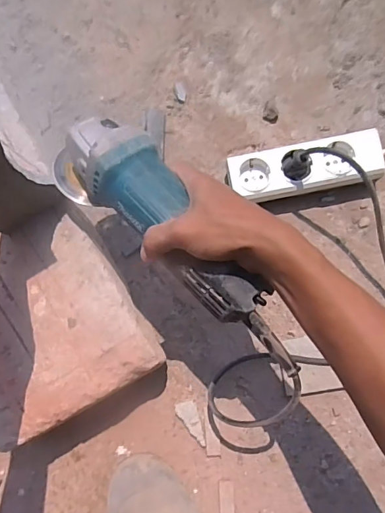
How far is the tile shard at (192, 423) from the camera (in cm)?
55.2
